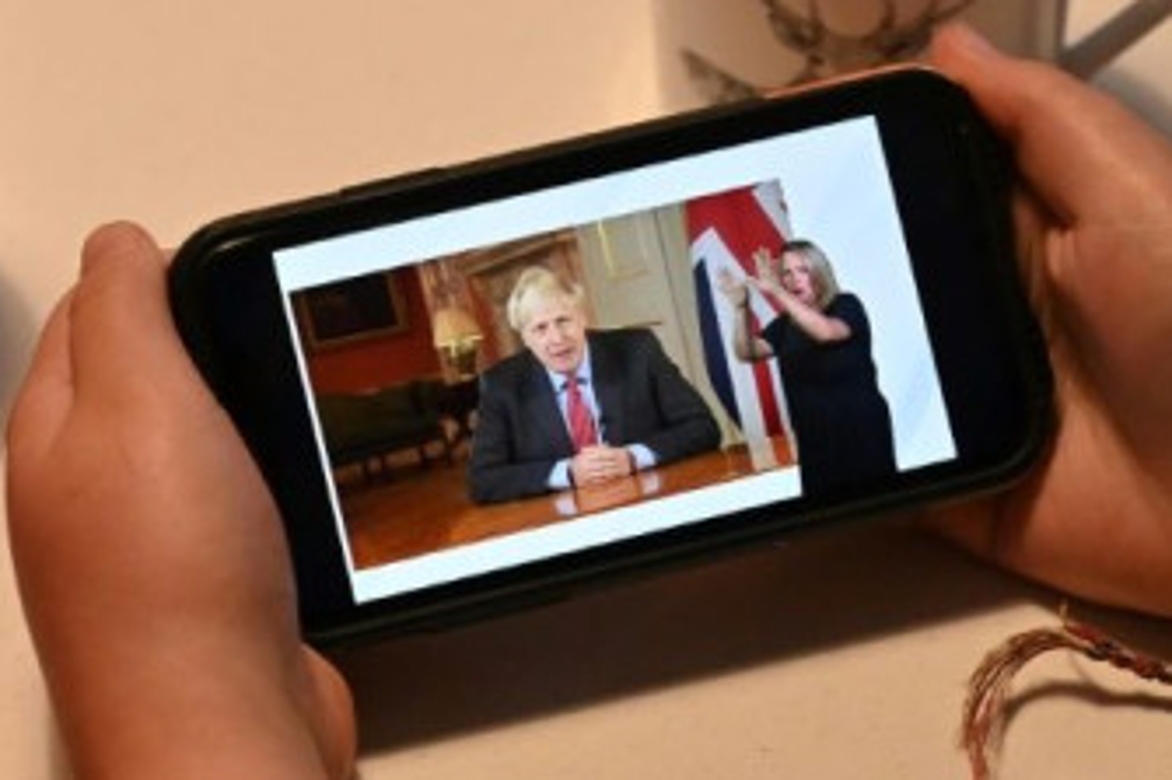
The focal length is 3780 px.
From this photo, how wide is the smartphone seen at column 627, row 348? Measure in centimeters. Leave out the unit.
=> 7.2
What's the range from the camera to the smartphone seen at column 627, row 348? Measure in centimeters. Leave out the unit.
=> 63.9
